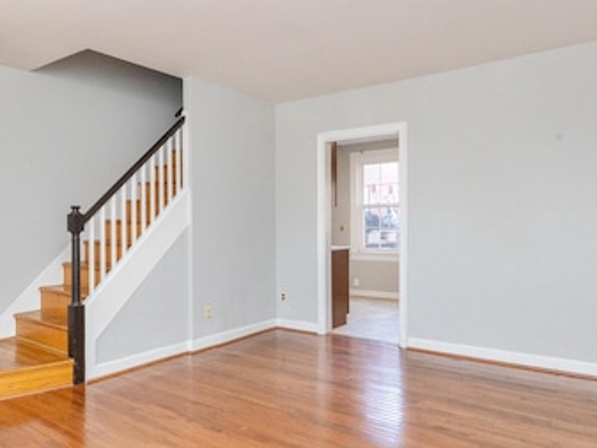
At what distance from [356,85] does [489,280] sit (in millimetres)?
2251

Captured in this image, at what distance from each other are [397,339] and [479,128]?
7.24 ft

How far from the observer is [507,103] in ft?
15.5

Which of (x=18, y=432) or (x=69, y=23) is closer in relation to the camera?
(x=18, y=432)

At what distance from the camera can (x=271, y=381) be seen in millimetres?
3960

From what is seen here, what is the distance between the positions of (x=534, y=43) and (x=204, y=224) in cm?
310

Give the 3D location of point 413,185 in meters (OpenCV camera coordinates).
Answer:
(1.06, -0.37, 5.16)

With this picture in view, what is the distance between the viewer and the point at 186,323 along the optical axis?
15.4 ft

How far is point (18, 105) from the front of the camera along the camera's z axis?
433cm

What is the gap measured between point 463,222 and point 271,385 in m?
2.33

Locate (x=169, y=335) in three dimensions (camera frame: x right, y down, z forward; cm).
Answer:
(-119, 102, 451)

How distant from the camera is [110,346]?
155 inches

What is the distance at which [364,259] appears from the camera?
8.70 m

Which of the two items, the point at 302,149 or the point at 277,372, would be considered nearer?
the point at 277,372

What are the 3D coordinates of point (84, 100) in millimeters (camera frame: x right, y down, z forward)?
(-2173, -1252, 4919)

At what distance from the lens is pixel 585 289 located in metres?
4.41

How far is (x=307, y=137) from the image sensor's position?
580cm

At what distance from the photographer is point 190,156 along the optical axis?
15.6ft

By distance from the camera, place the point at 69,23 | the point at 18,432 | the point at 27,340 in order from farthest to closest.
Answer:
the point at 27,340, the point at 69,23, the point at 18,432

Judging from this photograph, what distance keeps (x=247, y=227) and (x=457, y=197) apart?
2.09 m

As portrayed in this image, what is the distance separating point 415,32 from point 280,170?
243cm

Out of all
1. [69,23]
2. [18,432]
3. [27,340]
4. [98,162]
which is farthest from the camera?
[98,162]
